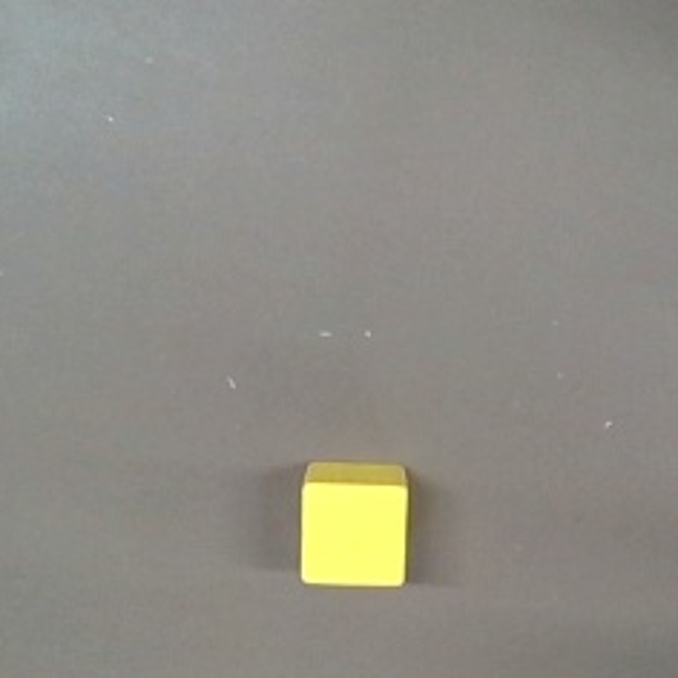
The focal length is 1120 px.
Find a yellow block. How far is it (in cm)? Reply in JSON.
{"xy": [354, 501], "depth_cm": 52.7}
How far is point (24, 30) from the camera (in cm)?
54.7
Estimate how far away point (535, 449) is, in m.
0.574
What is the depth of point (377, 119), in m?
0.552
